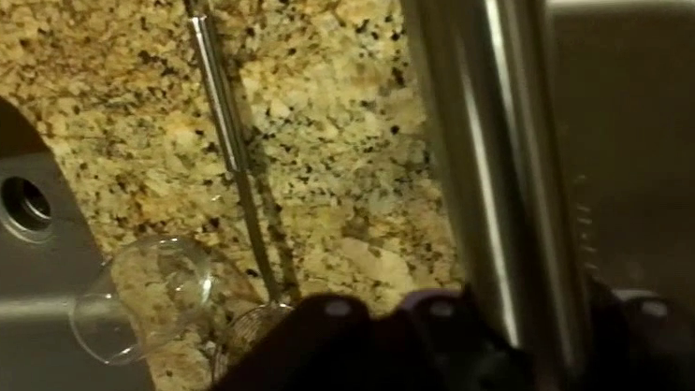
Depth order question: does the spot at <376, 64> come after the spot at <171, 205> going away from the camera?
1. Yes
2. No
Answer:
2
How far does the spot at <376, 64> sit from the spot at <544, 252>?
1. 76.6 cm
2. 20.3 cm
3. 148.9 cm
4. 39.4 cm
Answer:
4
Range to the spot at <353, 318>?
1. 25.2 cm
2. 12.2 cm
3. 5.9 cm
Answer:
2
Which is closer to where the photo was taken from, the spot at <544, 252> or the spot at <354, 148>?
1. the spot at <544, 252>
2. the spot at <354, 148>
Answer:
1
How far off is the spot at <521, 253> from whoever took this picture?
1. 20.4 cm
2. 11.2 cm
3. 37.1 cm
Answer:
2
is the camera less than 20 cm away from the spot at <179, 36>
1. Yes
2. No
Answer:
2
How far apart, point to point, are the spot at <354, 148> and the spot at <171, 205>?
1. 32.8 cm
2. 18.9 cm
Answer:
2
